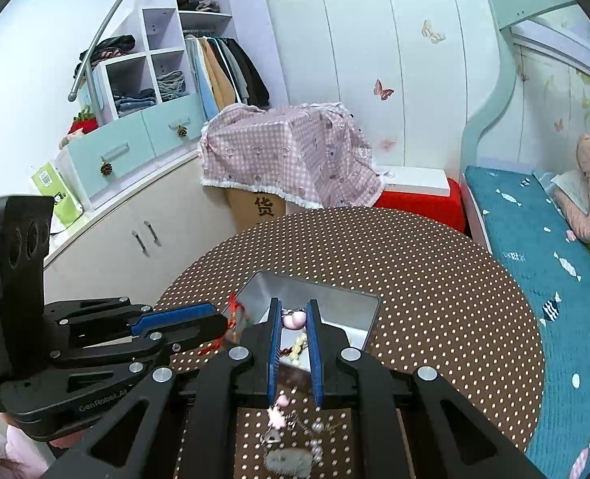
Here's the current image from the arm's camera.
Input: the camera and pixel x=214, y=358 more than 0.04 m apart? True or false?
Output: true
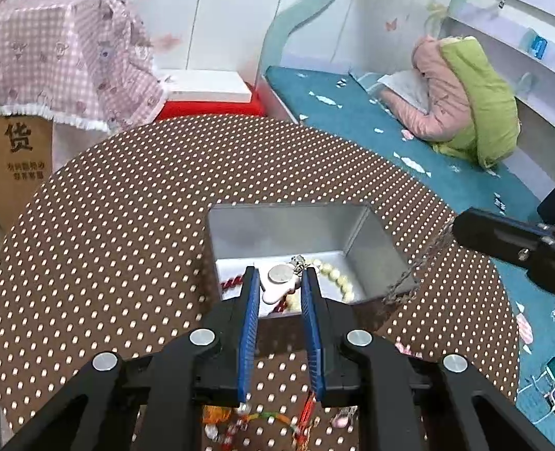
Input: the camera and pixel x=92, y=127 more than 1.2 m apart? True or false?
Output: false
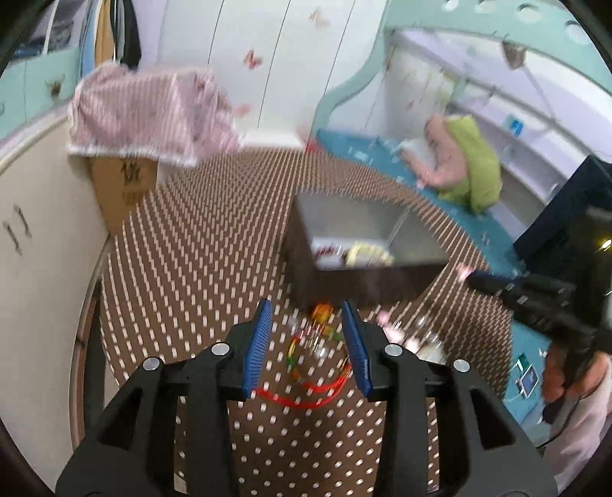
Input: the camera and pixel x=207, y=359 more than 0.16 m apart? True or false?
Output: false
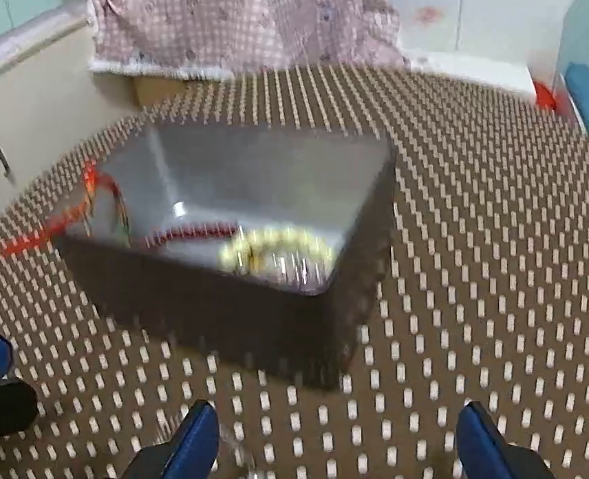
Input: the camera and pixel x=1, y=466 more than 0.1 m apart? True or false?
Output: true
